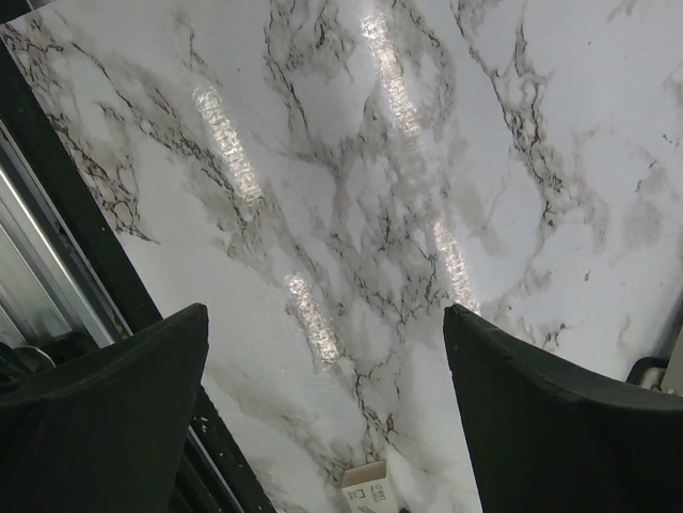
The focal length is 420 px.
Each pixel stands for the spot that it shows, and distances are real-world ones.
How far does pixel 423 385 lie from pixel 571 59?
0.19 m

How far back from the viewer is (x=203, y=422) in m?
0.28

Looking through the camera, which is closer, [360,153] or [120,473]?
[120,473]

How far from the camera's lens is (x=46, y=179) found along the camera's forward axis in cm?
21.4

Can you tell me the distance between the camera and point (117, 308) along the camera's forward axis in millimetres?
241

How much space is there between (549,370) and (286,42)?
0.18 meters

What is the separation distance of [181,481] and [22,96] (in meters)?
0.25

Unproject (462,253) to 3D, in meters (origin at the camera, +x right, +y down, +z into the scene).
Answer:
(0.065, -0.004, 0.231)

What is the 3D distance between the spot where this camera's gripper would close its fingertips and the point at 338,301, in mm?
92

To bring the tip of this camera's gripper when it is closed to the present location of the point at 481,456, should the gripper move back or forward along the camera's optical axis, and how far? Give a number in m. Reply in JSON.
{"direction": "back", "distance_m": 0.040}

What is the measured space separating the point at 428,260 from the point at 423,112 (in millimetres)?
78

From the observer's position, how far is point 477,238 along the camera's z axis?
0.23m

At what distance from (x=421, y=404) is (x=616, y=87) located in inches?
8.10

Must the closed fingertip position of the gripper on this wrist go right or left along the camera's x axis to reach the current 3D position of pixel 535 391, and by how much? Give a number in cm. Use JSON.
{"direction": "right", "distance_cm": 4.3}

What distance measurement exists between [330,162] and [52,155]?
141 mm

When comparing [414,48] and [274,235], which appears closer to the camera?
[414,48]

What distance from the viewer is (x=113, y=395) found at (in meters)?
0.09

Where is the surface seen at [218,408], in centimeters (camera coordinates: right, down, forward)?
(-8.1, 9.4, 26.6)

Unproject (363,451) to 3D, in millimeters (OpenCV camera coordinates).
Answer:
(13, 127, 280)

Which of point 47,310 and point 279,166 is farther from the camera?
point 47,310

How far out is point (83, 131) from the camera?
0.21 metres

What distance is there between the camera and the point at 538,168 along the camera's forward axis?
215 mm

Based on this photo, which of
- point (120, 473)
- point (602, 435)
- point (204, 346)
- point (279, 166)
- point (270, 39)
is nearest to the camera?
point (602, 435)

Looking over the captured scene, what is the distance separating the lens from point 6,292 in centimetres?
23.4

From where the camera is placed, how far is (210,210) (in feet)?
0.72

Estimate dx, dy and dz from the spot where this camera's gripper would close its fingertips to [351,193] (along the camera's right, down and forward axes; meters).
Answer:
(0.010, -0.054, 0.070)

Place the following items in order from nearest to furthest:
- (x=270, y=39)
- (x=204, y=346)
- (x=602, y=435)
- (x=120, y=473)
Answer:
1. (x=602, y=435)
2. (x=120, y=473)
3. (x=204, y=346)
4. (x=270, y=39)
